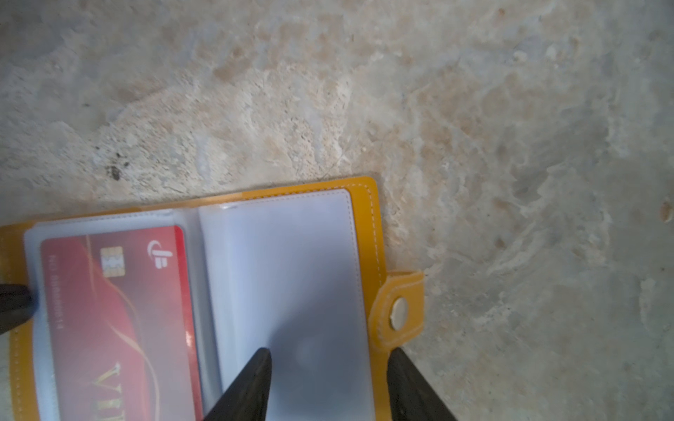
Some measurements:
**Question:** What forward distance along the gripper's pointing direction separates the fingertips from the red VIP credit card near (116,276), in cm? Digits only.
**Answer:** 1.5

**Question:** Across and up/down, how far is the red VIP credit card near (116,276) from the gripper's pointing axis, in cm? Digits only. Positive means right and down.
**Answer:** -8.2, -2.9

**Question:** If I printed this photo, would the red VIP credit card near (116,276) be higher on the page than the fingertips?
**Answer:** yes

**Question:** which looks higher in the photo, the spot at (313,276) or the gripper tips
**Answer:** the spot at (313,276)

